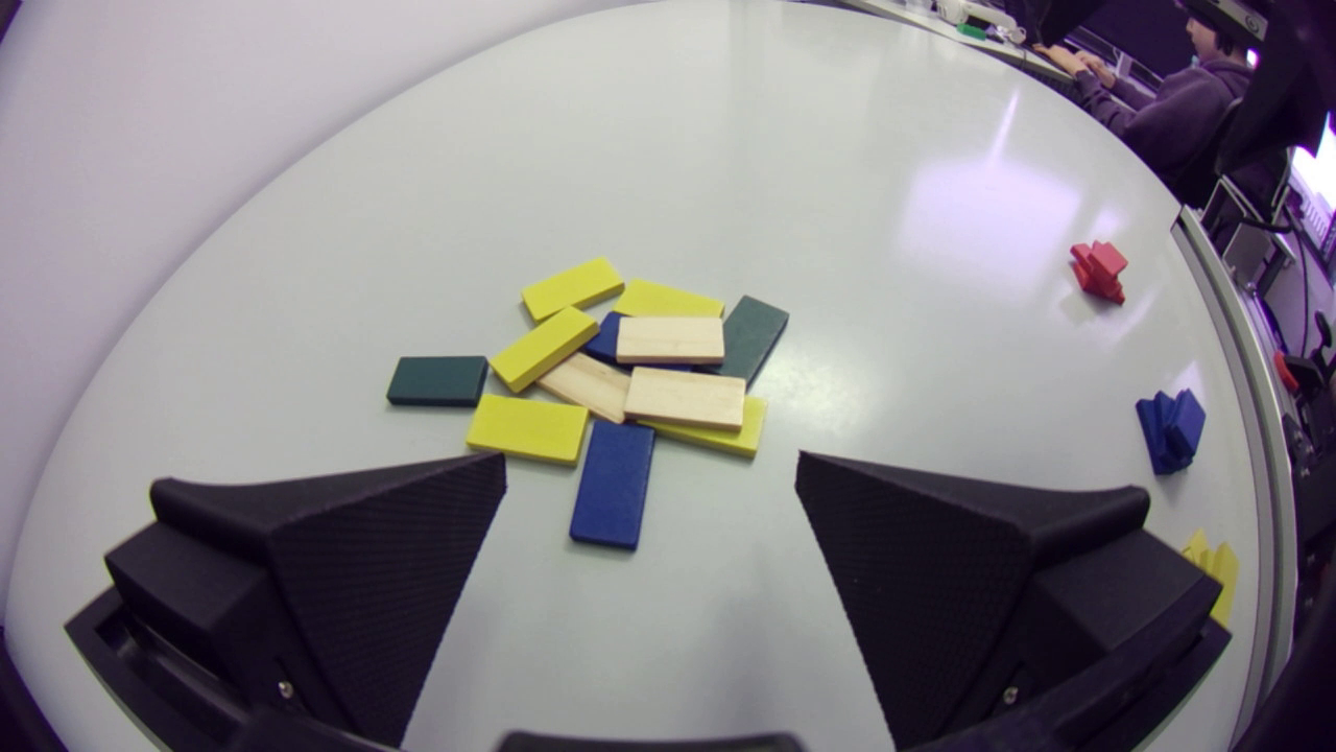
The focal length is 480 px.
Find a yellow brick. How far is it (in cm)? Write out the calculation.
Pixel: (568, 330)
Endpoints: (501, 377), (588, 316)
Apparent size = √((588 - 501)² + (377 - 316)²) = 106 px
Physical size ≈ 4.1 cm
Depth = focal length · physical size / apparent size = 480 · 4.1 / 106 = 18.6 cm
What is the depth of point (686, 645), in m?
0.12
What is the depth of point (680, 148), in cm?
29.1
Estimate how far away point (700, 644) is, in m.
0.12
